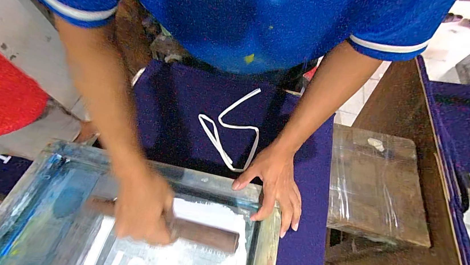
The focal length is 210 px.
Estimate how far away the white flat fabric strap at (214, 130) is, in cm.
56.2
